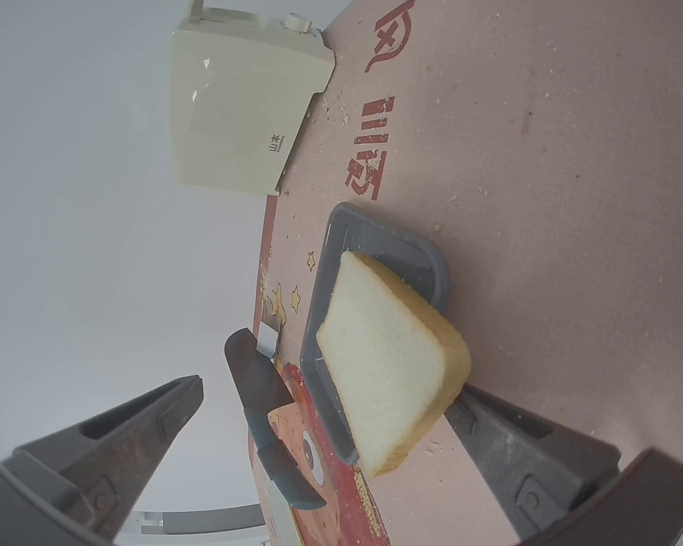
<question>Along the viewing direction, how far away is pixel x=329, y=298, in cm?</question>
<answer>18.9 cm</answer>
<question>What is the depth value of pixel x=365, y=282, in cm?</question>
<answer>11.7 cm</answer>
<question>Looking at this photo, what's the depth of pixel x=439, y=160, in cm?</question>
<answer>10.2 cm</answer>
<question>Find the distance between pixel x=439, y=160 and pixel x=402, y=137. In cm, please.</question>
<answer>3.3 cm</answer>
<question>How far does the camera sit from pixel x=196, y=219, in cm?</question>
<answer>41.0 cm</answer>
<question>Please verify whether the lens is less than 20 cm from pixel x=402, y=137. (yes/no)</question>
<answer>Yes</answer>
